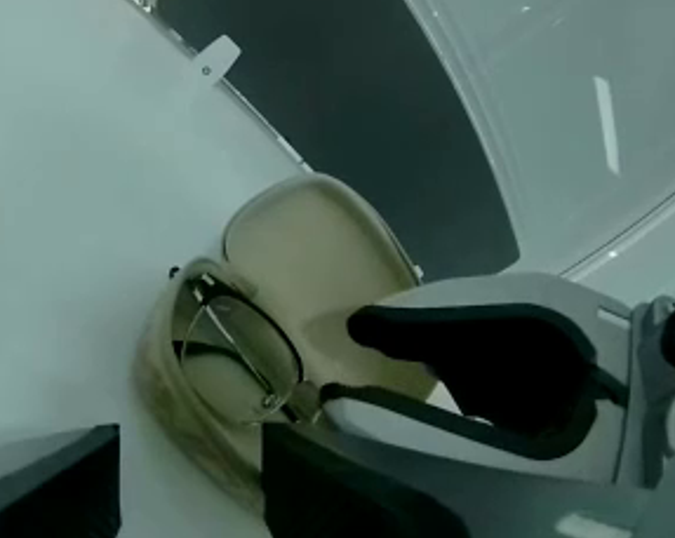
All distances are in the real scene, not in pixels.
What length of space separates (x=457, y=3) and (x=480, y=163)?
0.240 m

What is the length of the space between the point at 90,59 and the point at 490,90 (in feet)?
1.853

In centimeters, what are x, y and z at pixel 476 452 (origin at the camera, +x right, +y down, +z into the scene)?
(4.4, 5.4, 10.7)

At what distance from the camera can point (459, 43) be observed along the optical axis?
0.487 metres

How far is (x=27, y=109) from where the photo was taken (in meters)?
0.112

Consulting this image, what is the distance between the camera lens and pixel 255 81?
1.374 ft

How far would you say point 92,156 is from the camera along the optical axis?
14.1 cm

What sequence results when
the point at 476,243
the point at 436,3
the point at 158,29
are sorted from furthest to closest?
the point at 476,243 > the point at 436,3 > the point at 158,29

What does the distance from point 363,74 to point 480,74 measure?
8.07 inches

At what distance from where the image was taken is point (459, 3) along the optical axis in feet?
1.471

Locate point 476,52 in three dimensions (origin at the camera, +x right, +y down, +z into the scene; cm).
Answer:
(22.3, -30.7, 50.3)

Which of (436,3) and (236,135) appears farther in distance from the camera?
(436,3)

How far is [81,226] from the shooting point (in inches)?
4.52

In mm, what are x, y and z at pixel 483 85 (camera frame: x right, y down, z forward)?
(240, -273, 542)

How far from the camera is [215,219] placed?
222mm

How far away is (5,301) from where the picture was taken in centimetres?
7.3

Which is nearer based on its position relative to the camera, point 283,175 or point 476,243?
point 283,175

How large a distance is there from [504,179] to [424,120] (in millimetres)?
249

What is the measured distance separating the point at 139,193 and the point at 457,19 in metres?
0.512

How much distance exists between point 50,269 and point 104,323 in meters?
0.028

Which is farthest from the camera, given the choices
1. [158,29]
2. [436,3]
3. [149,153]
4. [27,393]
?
[436,3]

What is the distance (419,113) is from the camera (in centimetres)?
50.8
